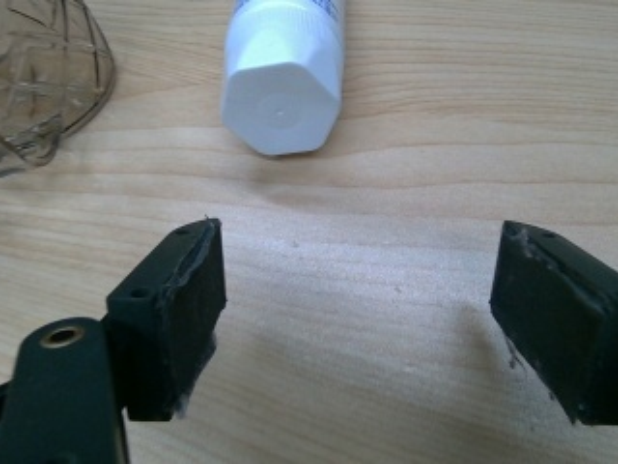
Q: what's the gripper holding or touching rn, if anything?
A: Nothing, the jaws are open with only empty space between them.
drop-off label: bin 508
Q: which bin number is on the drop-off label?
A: Bin 508
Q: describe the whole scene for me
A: Two dark gripper jaws are open over a light wood-grain surface. A white container with a faceted end is at the top, cut off by the frame. A clear, brownish see-through object with a ridged pattern is partly visible in the top left corner.
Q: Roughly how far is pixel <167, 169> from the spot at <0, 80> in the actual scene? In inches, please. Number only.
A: 2.2
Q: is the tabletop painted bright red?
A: No, it isn't.
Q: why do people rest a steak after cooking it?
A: Resting lets the juices settle back into the meat so fewer run out when it's cut.
